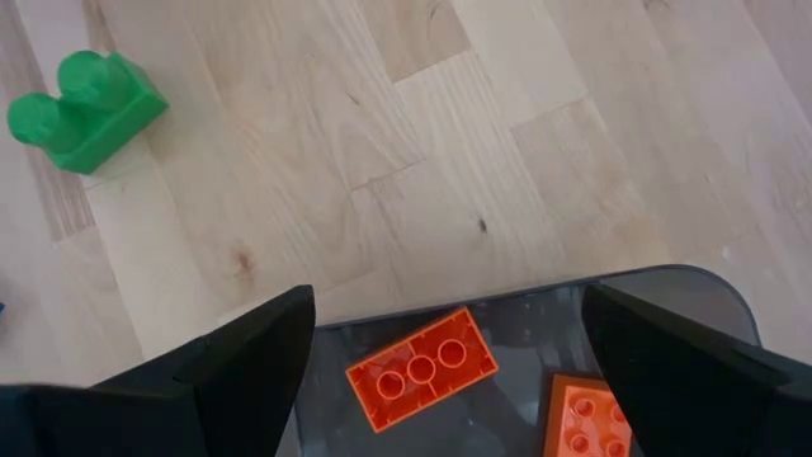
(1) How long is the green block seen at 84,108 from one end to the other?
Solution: 0.063 metres
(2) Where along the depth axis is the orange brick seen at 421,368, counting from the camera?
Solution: 0.187 metres
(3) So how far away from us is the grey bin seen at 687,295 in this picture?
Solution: 0.203 metres
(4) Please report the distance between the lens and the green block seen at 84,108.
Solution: 0.205 metres
